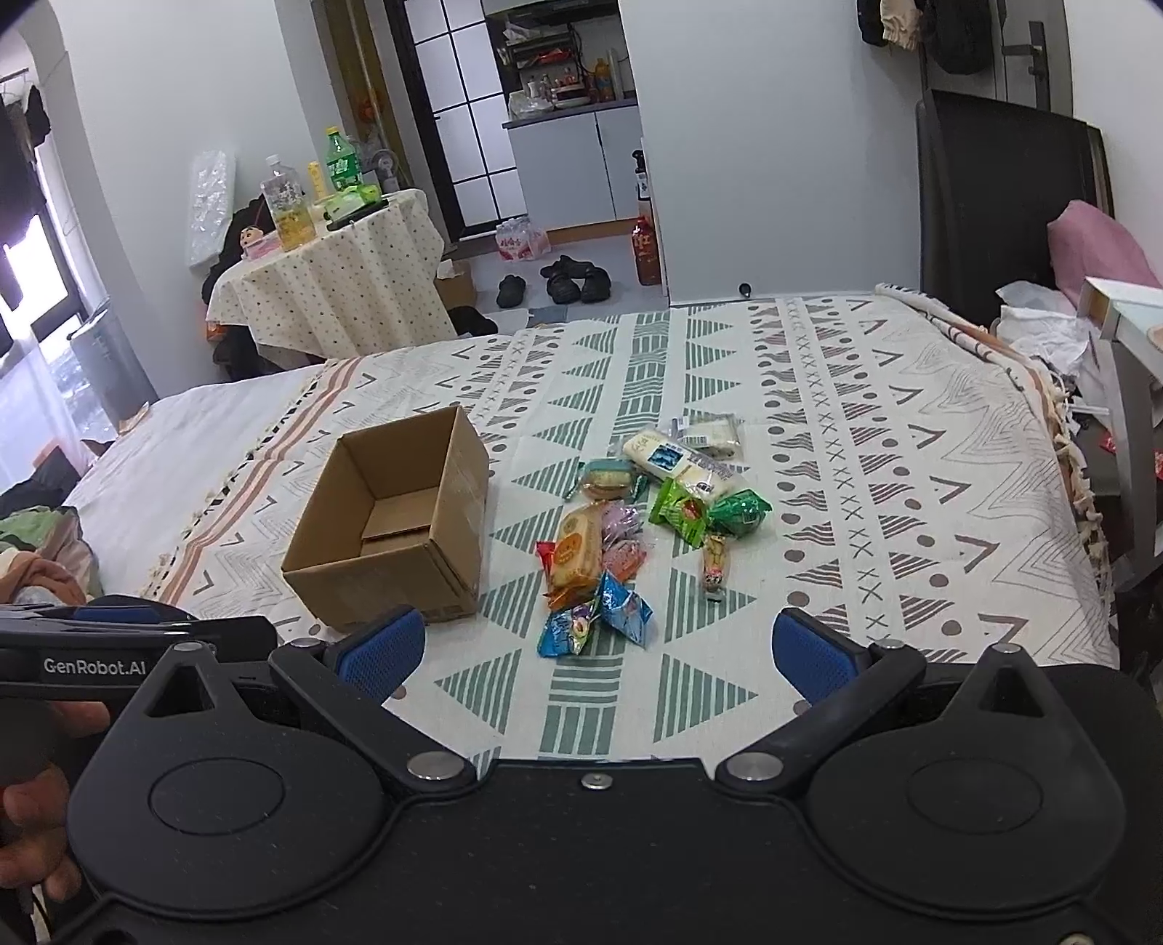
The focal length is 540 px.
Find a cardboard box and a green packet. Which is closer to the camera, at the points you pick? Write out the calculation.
Cardboard box: pixel (389, 526), depth ~ 54.2 cm
Green packet: pixel (676, 509), depth ~ 45.8 cm
Compare the depths: 45.8 < 54.2
Answer: green packet
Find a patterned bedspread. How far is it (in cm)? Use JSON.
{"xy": [902, 457], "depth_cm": 47.5}
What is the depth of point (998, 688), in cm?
6.8
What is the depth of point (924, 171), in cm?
62.9
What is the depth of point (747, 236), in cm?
160.3
